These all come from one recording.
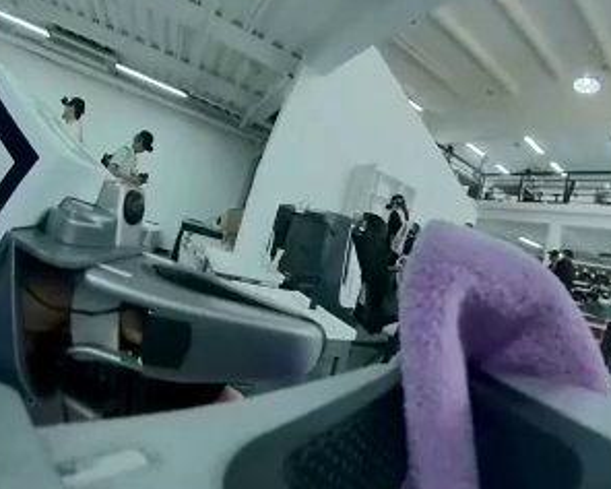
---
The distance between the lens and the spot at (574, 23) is 3.32 m.
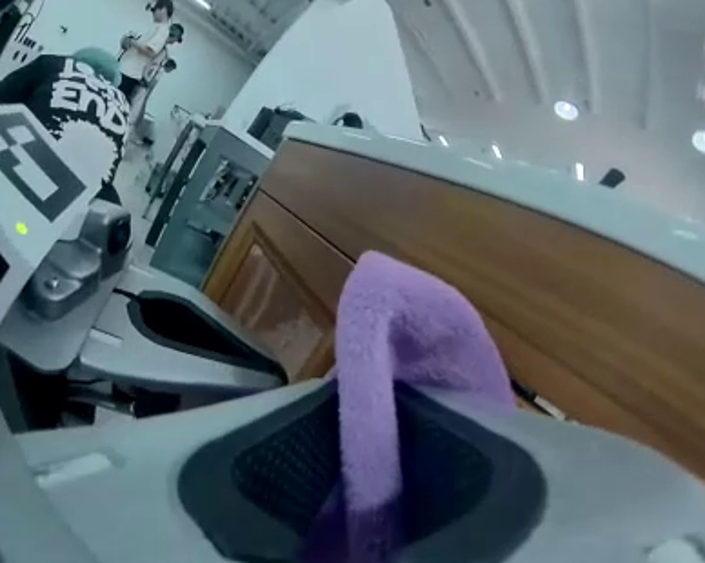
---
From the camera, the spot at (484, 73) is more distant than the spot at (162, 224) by 3.96 m.
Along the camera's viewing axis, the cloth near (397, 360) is 0.09 m out.
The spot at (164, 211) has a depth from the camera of 1.41 m.
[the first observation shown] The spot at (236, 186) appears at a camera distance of 5.85 m.
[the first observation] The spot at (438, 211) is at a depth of 4.77 m.
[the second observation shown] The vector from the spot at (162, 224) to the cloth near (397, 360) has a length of 1.78 m.
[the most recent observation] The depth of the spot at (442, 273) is 0.14 m.
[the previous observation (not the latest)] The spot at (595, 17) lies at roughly 2.89 m from the camera.
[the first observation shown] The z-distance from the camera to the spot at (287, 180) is 3.30 m.
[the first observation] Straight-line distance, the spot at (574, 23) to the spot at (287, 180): 5.82 m.
